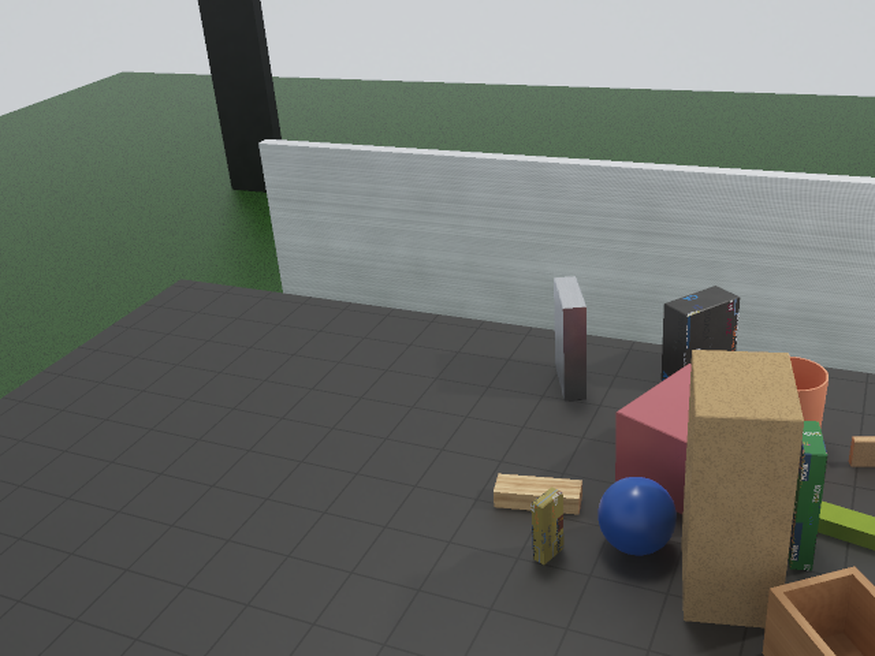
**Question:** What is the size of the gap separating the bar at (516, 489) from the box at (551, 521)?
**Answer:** ~3.7 centimeters

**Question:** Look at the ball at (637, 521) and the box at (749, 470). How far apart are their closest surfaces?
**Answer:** ~0.5 centimeters

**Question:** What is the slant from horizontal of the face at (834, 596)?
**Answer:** ~90°

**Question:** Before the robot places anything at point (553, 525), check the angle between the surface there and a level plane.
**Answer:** ~90°

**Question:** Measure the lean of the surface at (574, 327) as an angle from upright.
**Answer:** ~0°

